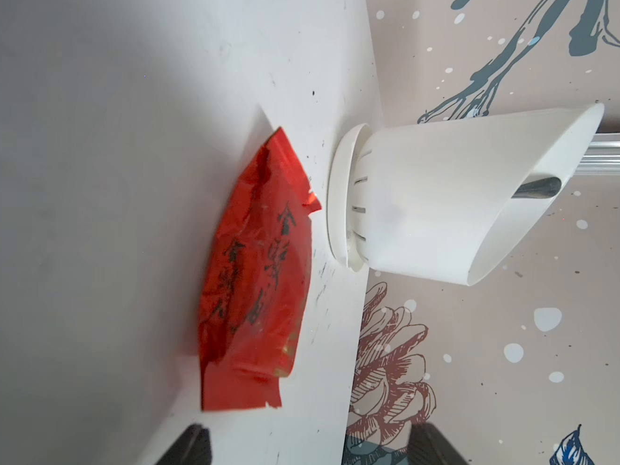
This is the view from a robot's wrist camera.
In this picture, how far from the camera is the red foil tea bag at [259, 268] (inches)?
4.4 inches.
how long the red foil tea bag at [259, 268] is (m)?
I make the red foil tea bag at [259, 268] about 0.102 metres.
